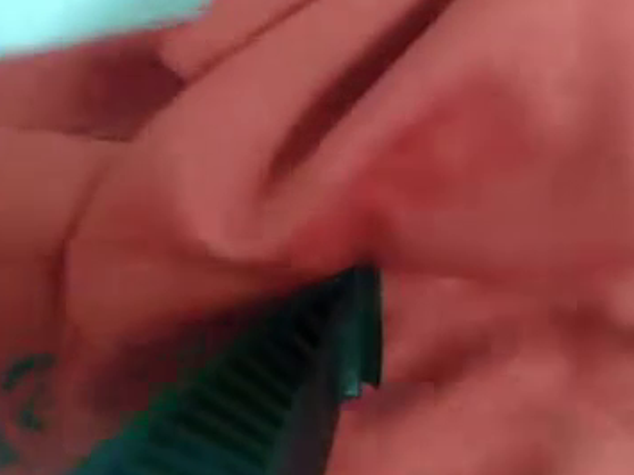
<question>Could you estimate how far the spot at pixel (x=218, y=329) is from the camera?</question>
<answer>5.4in.</answer>
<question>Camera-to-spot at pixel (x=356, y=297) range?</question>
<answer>4.8in.</answer>
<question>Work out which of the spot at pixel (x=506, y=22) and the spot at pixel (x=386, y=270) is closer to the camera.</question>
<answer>The spot at pixel (x=506, y=22).</answer>
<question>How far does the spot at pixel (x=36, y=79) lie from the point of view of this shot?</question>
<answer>5.2in.</answer>
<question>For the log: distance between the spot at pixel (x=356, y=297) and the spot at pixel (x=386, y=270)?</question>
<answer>0.5in.</answer>
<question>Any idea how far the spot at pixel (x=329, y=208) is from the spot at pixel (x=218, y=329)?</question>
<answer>1.1in.</answer>
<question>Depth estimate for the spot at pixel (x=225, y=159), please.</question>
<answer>4.8in.</answer>
